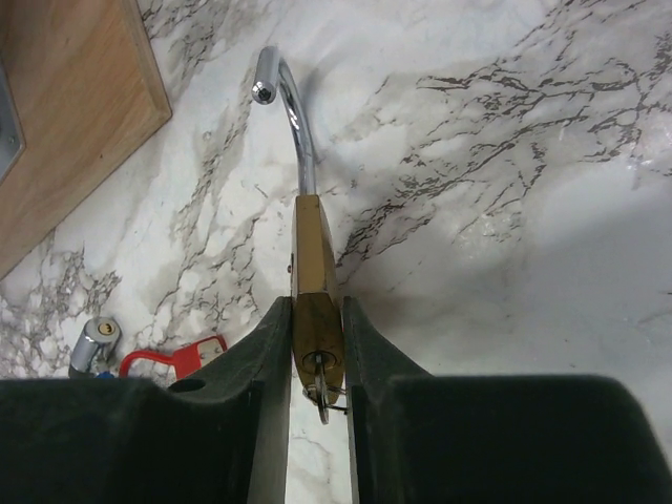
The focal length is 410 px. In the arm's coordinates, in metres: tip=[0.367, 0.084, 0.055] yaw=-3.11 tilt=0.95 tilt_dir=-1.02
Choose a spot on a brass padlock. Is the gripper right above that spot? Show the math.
Brass padlock: at (313, 257)
Going straight down, the gripper lands at: (378, 291)
Offset right in the picture ≈ 0.006 m (measured in the arm's xy plane; from this camera angle, the point appears left of the landing spot)
Offset up in the picture ≈ 0.020 m
Picture right, in the arm's axes = (cos(yaw), sin(yaw)) = (cos(-3.11), sin(-3.11)) = (-1.000, -0.032)
Picture up, in the arm's axes = (-sin(yaw), cos(yaw)) = (0.032, -1.000)
Move = offset right × picture right + offset up × picture up = 0.006 × (-1.000, -0.032) + 0.020 × (0.032, -1.000) = (-0.005, -0.020) m
Goal = tip + move = (0.367, 0.084) + (-0.005, -0.020) = (0.362, 0.064) m
Length of the move = √((-0.005)² + (-0.020)²) = 0.021 m
Lined up (within 0.02 m)? 0.021 ≥ 0.02, so no
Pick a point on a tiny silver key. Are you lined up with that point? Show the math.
Tiny silver key: at (322, 385)
Going straight down, the gripper lands at: (378, 291)
Offset right in the picture ≈ 0.008 m (measured in the arm's xy plane; from this camera angle, the point appears left of the landing spot)
Offset up in the picture ≈ -0.023 m
Picture right, in the arm's axes = (cos(yaw), sin(yaw)) = (cos(-3.11), sin(-3.11)) = (-1.000, -0.032)
Picture up, in the arm's axes = (-sin(yaw), cos(yaw)) = (0.032, -1.000)
Move = offset right × picture right + offset up × picture up = 0.008 × (-1.000, -0.032) + (-0.023) × (0.032, -1.000) = (-0.009, 0.023) m
Goal = tip + move = (0.367, 0.084) + (-0.009, 0.023) = (0.358, 0.107) m
Length of the move = √((-0.009)² + 0.023²) = 0.025 m
Lined up (within 0.02 m)? 0.025 ≥ 0.02, so no
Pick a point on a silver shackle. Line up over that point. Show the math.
Silver shackle: at (295, 130)
Going straight down, the gripper lands at: (378, 291)
Offset right in the picture ≈ -0.037 m
Offset up in the picture ≈ 0.073 m
Picture right, in the arm's axes = (cos(yaw), sin(yaw)) = (cos(-3.11), sin(-3.11)) = (-1.000, -0.032)
Picture up, in the arm's axes = (-sin(yaw), cos(yaw)) = (0.032, -1.000)
Move = offset right × picture right + offset up × picture up = -0.037 × (-1.000, -0.032) + 0.073 × (0.032, -1.000) = (0.039, -0.072) m
Goal = tip + move = (0.367, 0.084) + (0.039, -0.072) = (0.406, 0.012) m
Length of the move = √(0.039² + (-0.072)²) = 0.082 m
Lined up before the move (within 0.02 m)? 0.082 ≥ 0.02, so no
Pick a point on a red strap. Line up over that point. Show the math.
Red strap: at (173, 358)
Going straight down, the gripper lands at: (378, 291)
Offset right in the picture ≈ -0.131 m
Offset up in the picture ≈ -0.050 m
Picture right, in the arm's axes = (cos(yaw), sin(yaw)) = (cos(-3.11), sin(-3.11)) = (-1.000, -0.032)
Picture up, in the arm's axes = (-sin(yaw), cos(yaw)) = (0.032, -1.000)
Move = offset right × picture right + offset up × picture up = -0.131 × (-1.000, -0.032) + (-0.050) × (0.032, -1.000) = (0.129, 0.054) m
Goal = tip + move = (0.367, 0.084) + (0.129, 0.054) = (0.496, 0.138) m
Length of the move = √(0.129² + 0.054²) = 0.140 m
Lined up before the move (within 0.02 m)? 0.140 ≥ 0.02, so no
